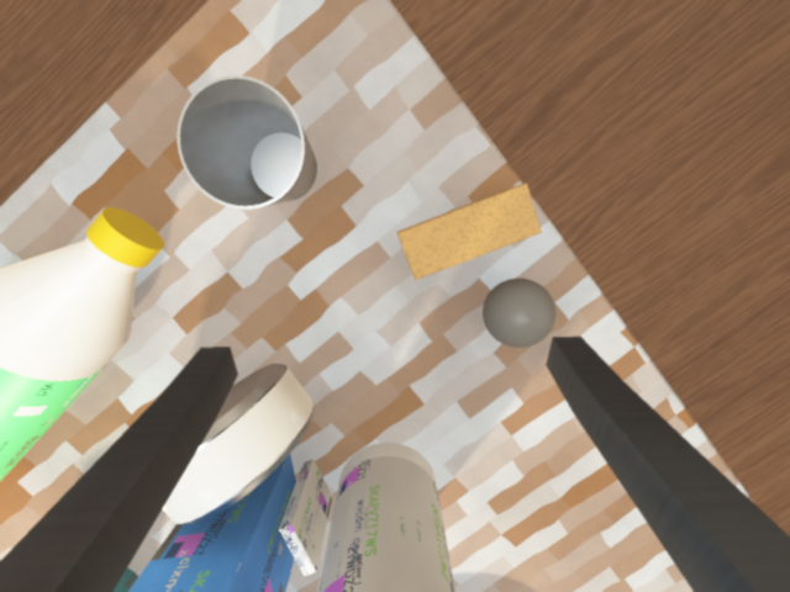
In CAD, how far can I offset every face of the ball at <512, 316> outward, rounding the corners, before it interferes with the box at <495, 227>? 0.020 meters
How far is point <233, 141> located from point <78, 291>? 0.104 meters
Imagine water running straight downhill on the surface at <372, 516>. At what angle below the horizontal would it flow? 90 degrees
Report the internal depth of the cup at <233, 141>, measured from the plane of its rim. 0.062 meters
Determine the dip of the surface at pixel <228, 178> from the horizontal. 84 degrees
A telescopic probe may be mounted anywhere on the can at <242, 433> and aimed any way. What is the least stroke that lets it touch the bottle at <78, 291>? 0.052 meters
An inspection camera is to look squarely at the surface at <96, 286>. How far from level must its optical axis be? 45 degrees
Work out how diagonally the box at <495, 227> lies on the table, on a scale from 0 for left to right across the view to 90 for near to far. 21 degrees
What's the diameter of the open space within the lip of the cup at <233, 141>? 0.050 meters
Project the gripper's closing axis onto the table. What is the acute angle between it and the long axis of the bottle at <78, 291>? 44 degrees
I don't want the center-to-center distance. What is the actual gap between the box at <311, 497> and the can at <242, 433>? 0.035 meters
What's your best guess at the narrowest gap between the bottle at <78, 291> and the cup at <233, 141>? 0.050 meters
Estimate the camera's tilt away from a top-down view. 11 degrees
